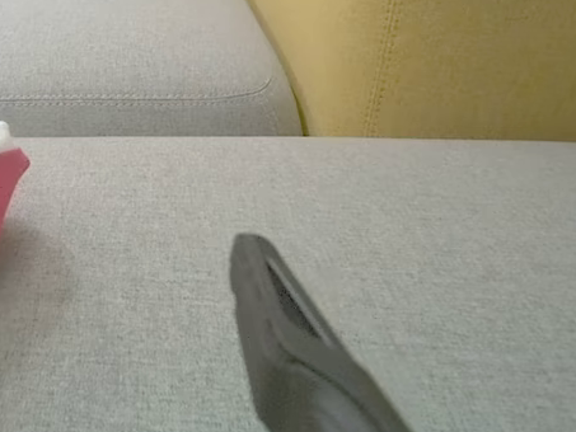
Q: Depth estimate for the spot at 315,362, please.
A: 82 mm
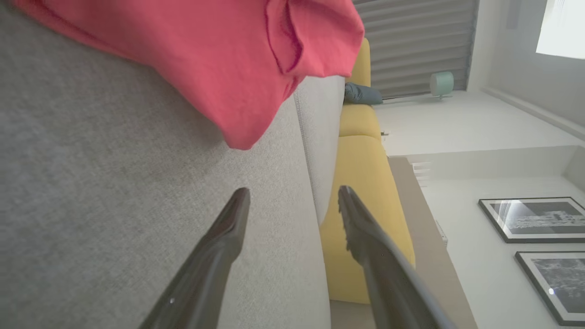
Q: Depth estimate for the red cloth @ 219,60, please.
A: 100 mm
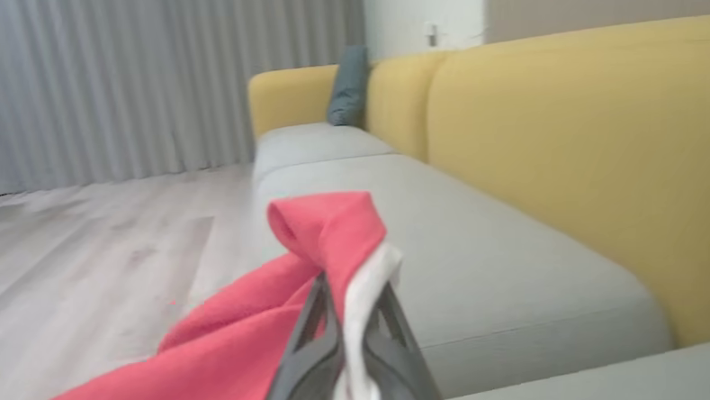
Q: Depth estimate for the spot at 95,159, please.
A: 3390 mm
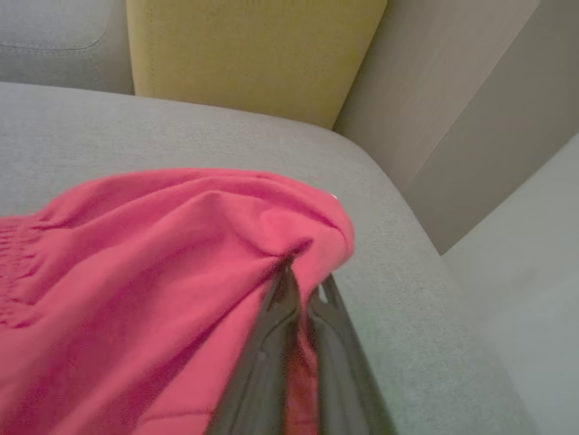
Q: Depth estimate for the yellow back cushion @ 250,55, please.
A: 379 mm
